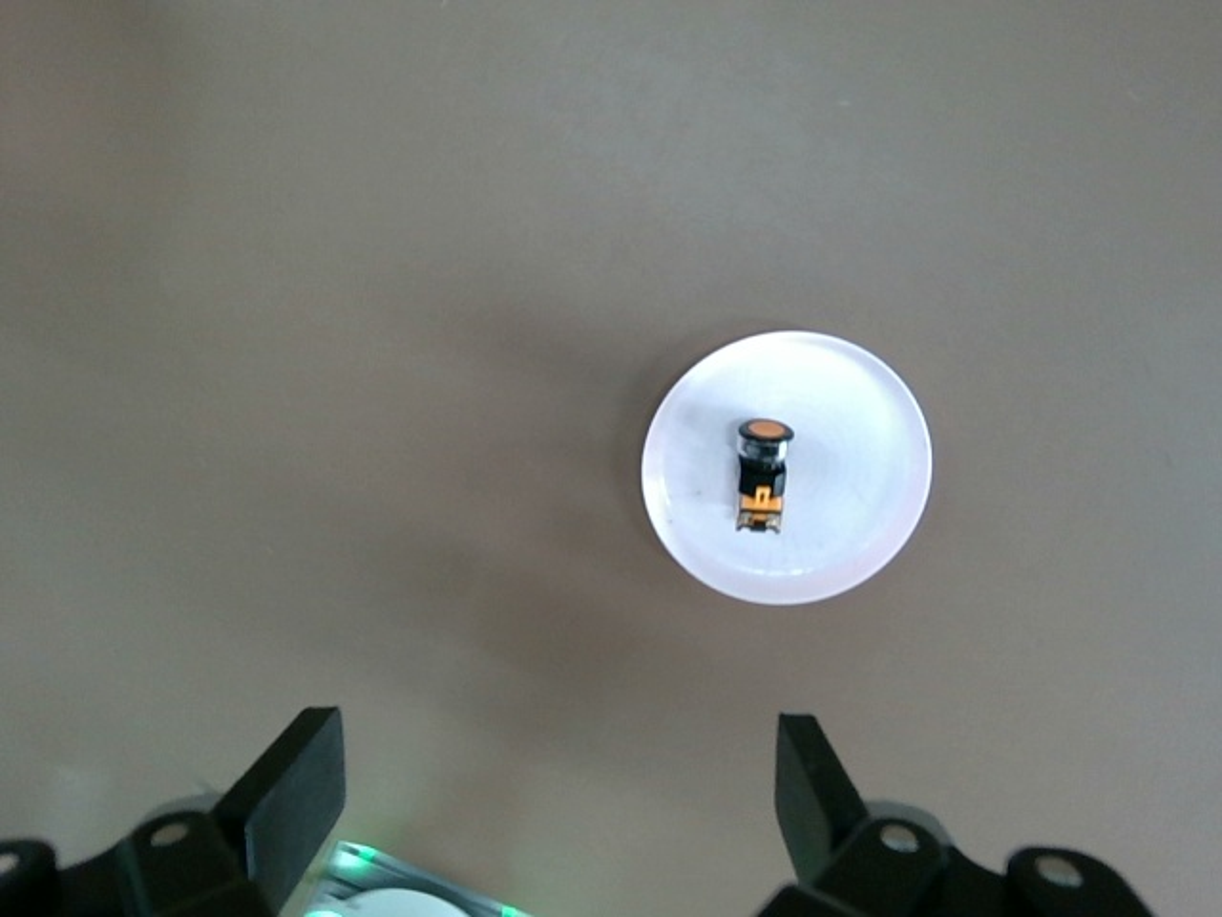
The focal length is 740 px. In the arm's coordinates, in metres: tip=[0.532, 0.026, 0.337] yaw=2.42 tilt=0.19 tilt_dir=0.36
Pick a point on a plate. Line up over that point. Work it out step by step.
Plate: at (860, 467)
Where the gripper would land: (639, 408)
Error right in the image ≈ 0.146 m
Error up in the image ≈ -0.037 m
Image right, in the arm's axes = (cos(yaw), sin(yaw)) = (cos(2.42), sin(2.42)) = (-0.751, 0.661)
Image up, in the arm's axes = (-sin(yaw), cos(yaw)) = (-0.661, -0.751)
Move = error right × image right + error up × image up = 0.146 × (-0.751, 0.661) + (-0.037) × (-0.661, -0.751) = (-0.085, 0.124) m
New position = tip + move = (0.532, 0.026) + (-0.085, 0.124) = (0.447, 0.150) m
Length of the move = √((-0.085)² + 0.124²) = 0.150 m
Lined up before moving (within 0.02 m)? 0.150 ≥ 0.02, so no
